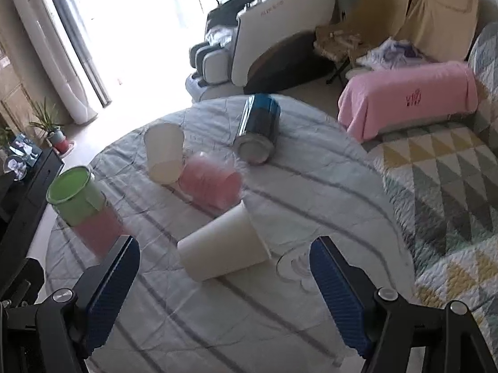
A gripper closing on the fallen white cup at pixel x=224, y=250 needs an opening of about 5.9 cm.
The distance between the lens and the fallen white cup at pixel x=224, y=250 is 26.9 cm.
